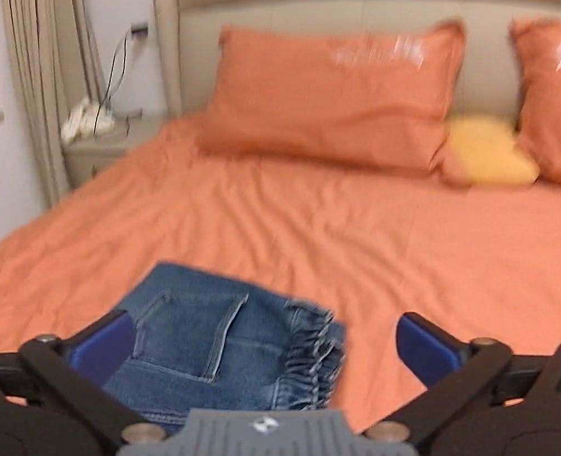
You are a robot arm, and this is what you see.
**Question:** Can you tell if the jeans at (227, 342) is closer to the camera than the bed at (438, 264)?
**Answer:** Yes.

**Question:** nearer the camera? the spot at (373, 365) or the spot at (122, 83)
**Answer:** The spot at (373, 365).

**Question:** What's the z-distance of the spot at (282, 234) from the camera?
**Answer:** Approximately 0.704 meters.

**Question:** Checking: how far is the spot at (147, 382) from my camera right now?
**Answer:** Approximately 0.388 meters.

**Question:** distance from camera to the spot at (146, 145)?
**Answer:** Approximately 1.117 meters.

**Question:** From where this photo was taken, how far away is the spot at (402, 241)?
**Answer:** Approximately 0.645 meters.

